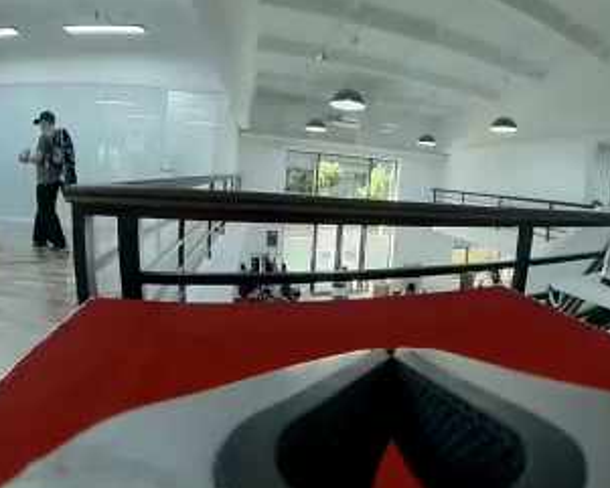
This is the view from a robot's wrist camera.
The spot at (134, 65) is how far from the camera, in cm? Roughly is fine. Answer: 469 centimeters
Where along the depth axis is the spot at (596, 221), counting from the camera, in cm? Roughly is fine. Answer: 114 centimeters
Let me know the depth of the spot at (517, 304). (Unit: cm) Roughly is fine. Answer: 76 centimeters
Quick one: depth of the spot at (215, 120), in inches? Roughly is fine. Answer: 203 inches
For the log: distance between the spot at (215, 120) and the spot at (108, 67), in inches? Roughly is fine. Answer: 86 inches
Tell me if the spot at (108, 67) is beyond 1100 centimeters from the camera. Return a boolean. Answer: False
